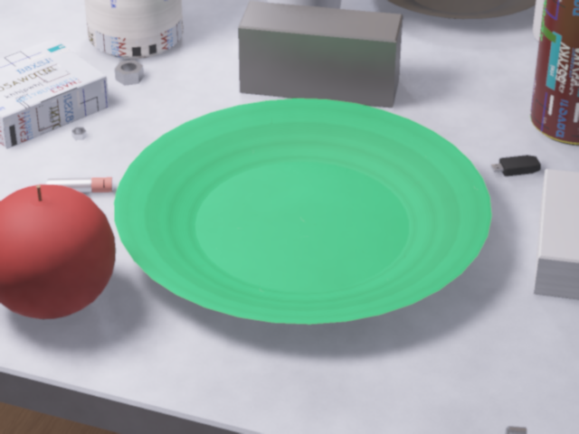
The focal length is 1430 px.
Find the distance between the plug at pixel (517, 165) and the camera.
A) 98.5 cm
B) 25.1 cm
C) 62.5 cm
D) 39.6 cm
A
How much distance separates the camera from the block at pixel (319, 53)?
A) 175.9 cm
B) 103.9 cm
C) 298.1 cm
B
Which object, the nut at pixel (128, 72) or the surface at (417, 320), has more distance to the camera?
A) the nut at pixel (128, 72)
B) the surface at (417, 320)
A
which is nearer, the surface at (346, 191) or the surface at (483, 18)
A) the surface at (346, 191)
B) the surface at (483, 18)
A
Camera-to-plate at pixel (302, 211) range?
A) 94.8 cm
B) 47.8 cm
A
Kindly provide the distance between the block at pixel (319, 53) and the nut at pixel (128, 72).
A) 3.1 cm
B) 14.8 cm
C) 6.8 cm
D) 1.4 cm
B
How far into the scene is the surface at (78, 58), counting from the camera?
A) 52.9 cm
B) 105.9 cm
B
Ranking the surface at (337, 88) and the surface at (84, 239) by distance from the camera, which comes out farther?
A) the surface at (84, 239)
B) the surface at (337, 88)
B
